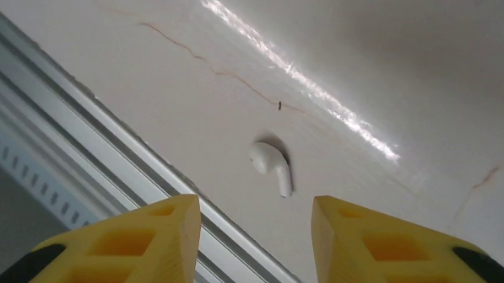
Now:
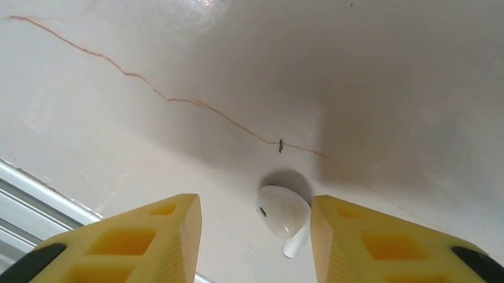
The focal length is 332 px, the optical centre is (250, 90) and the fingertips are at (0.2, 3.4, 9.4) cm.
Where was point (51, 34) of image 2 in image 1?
[158, 33]
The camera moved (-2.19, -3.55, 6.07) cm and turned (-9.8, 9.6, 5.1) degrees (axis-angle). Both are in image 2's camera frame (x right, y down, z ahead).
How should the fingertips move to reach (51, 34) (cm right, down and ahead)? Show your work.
Match in image 1: (158, 33)
Lens distortion: small
Corrected for the turn = (158, 33) rotated by (9.8, -9.6, -5.1) degrees = (81, -22)
Shift in y = -22 − 34 = -56 px
Pixels from centre = -22 − 90 = -112 px
Depth = (focal length × move down − pixels from centre × move ahead) ÷ shift = (332 × (-3.55) − (-112) × 6.07) ÷ (-56) = (-1178.6 − (-679.84)) ÷ (-56) = -498.76 ÷ (-56) = 8.9 cm
Right of the camera = (x − centre x) × depth ÷ focal length = (51 − 250) × 8.9 ÷ 332 = -5.3 cm
Down from the camera = (y − centre y) × depth ÷ focal length = (34 − 90) × 8.9 ÷ 332 = -1.5 cm
Offset = (right, down, depth) − fingertips = (-5.3, -1.5, 8.9) − (0.2, 3.4, 9.4) = (-5.5, -4.9, -0.5) cm
Between the fingers? no
